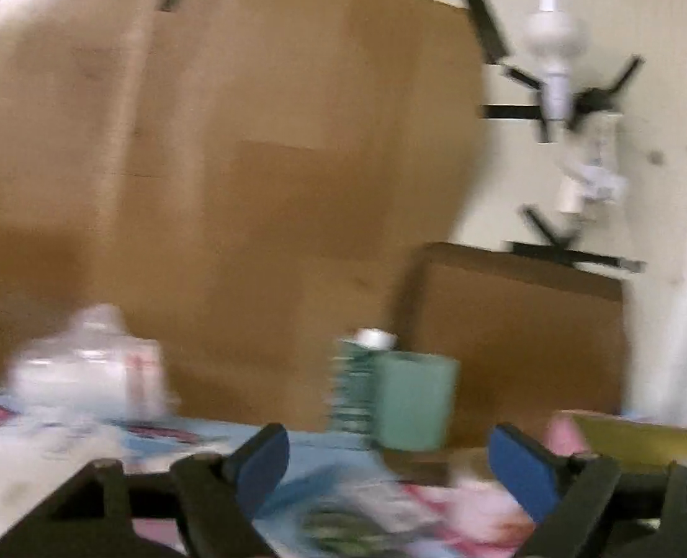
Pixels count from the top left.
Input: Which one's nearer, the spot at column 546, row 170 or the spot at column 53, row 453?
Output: the spot at column 53, row 453
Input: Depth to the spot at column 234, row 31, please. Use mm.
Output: 484 millimeters
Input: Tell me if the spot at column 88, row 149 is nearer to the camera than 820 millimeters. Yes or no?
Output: yes
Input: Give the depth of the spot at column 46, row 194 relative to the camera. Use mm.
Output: 489 millimeters
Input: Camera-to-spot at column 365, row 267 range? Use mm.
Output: 539 millimeters
